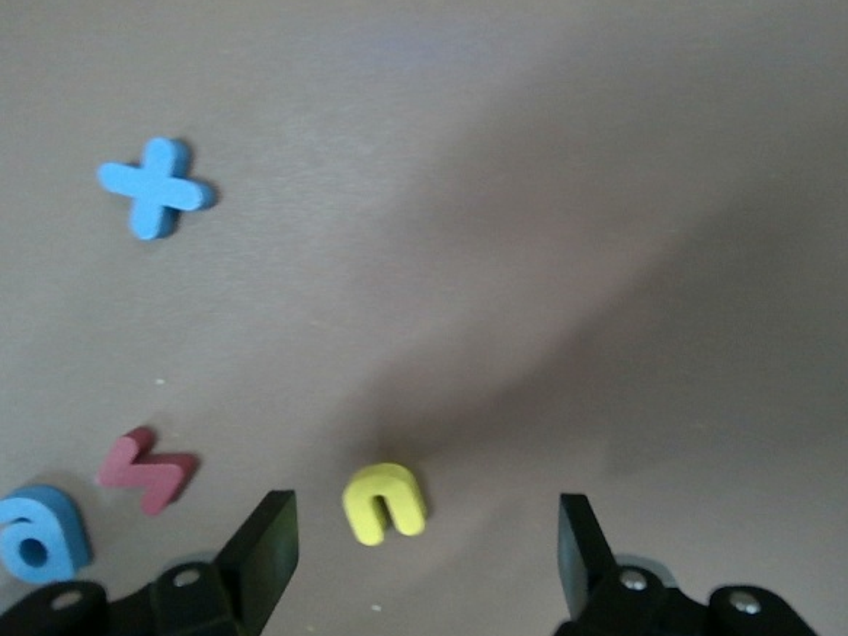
Euclidean distance to the blue cross at (157, 188) from fingertips (centimeters): 12.6
Euclidean distance to the red letter at (147, 472) from fingertips (centimeters): 9.9
